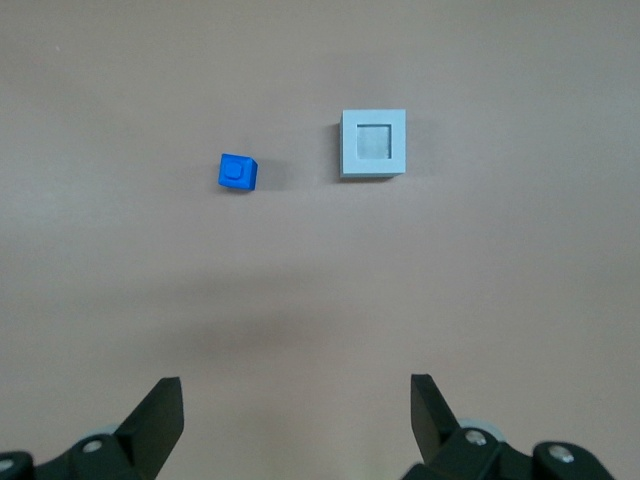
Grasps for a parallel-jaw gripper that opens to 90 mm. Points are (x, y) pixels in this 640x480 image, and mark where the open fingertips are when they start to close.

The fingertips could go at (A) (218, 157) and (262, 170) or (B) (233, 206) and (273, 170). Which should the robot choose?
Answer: A

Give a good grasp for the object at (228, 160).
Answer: [[216, 170], [260, 176]]

